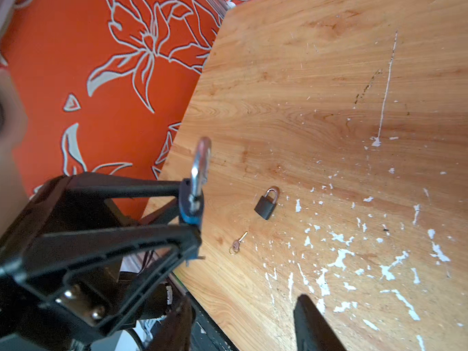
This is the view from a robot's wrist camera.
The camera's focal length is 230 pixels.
1. Switching sharp focus from the lock to the small key seen at (238, 242), should the focus distance move farther or nearer?
Options: nearer | farther
farther
2. If a depth map placed the lock at the distance where the small key seen at (238, 242) really is, would the mapped distance for the lock be too high or too low?
Options: too high | too low
too high
